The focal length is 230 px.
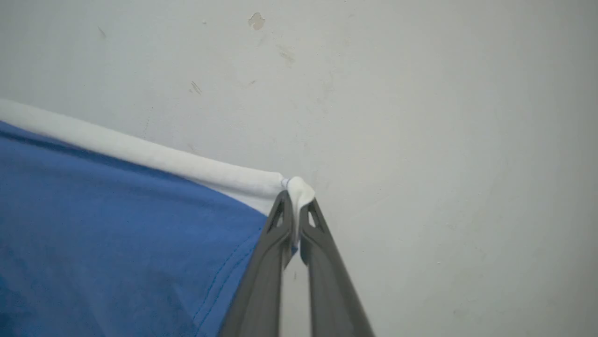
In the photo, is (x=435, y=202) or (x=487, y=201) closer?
(x=435, y=202)

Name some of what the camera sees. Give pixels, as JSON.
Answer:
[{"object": "white band", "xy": [186, 164]}, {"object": "garment", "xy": [117, 234]}]

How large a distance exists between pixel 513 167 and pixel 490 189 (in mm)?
34

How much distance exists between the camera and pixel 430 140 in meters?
0.209

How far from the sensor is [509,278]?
29.7 centimetres

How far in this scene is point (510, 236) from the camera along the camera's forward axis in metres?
0.280

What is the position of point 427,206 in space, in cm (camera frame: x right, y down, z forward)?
(12.2, 2.0, 21.7)

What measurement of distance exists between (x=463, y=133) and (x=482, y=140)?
30 mm

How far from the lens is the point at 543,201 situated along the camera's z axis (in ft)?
0.867

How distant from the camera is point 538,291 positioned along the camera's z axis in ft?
0.985

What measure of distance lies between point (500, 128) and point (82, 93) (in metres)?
0.400

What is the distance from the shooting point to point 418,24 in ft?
0.621

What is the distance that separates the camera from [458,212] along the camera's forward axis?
0.780 ft

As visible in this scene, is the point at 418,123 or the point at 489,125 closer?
the point at 418,123

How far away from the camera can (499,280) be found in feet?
0.941

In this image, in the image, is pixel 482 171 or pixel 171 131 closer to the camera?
pixel 171 131

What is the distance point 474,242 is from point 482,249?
22 mm

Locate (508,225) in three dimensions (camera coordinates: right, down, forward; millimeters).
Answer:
(260, 51, 276)
